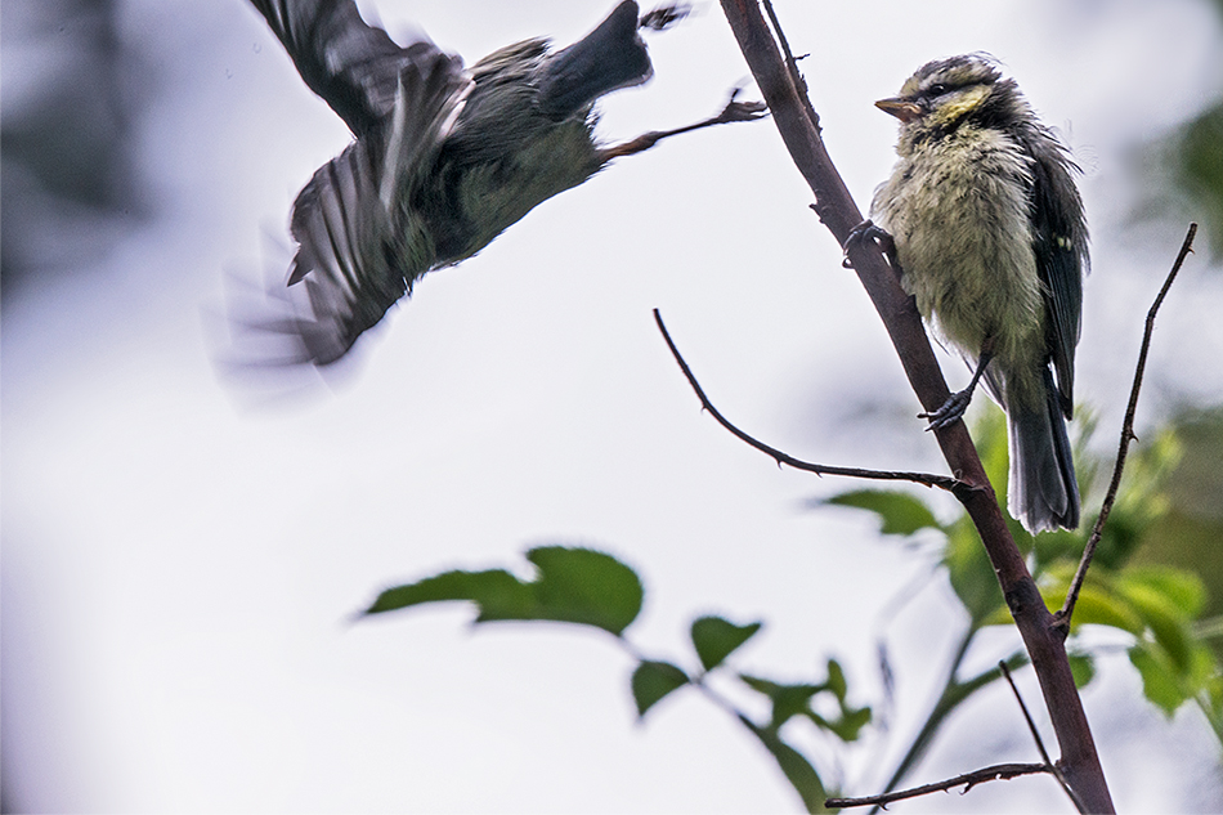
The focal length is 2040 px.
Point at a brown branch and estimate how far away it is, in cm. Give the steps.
Position in the image: (1127, 438)
Opposite edges: (1065, 634), (1191, 223)
Size in pixels = √((1191 − 1065)² + (634 − 223)²) = 430 px
True size ≈ 9.6 cm
Depth = focal length × true size / size in pixels = 2040 × 9.6 / 430 = 45.5 cm
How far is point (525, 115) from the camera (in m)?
0.60
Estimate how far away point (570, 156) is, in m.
0.60
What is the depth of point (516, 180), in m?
0.58
